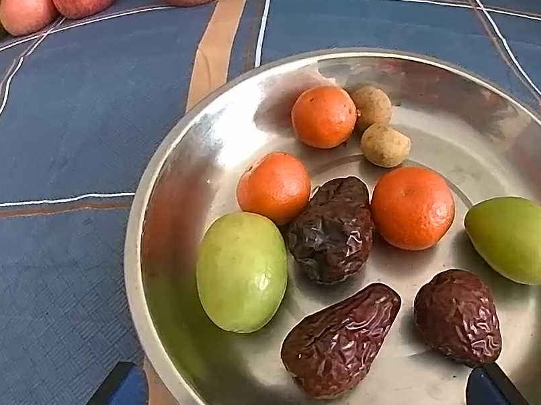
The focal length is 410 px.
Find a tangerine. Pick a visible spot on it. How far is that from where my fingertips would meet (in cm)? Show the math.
Where the fingertips would meet: at (308, 365), depth ≈ 12.9 cm
Tangerine: at (412, 205), depth ≈ 17.2 cm
Forward = object depth - fingertip depth = 17.2 - 12.9 = 4.3 cm
Right of the fingertips ≈ 4.5 cm
Down from the fingertips ≈ -5.7 cm
Distance = √(forward² + right² + down²) = √(4.3² + 4.5² + (-5.7)²) = 8.4 cm
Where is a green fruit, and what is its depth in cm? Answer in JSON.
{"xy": [515, 235], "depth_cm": 16.6}
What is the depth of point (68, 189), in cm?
22.3
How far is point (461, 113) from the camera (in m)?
0.223
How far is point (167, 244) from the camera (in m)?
0.183
